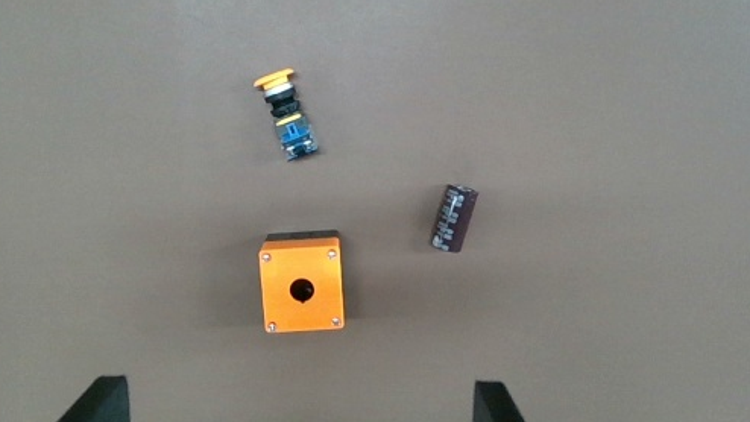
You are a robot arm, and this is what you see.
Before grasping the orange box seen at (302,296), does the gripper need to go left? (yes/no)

yes

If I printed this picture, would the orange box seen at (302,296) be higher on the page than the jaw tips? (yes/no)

yes

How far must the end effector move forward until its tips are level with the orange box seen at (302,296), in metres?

~0.363 m

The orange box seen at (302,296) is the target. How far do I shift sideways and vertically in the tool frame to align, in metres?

left: 0.024 m, then down: 0.088 m

